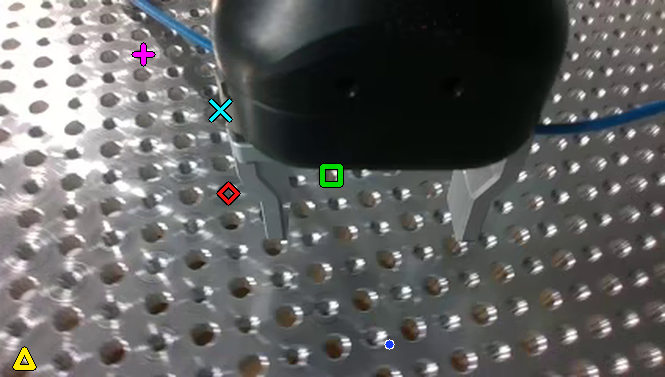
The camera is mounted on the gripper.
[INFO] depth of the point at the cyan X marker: 216 mm
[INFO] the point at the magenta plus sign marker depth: 229 mm
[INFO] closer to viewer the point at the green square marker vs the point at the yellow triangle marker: the point at the yellow triangle marker
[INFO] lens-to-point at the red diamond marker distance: 193 mm
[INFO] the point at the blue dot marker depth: 168 mm
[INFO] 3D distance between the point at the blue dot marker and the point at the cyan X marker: 126 mm
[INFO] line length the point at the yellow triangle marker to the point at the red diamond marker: 87 mm
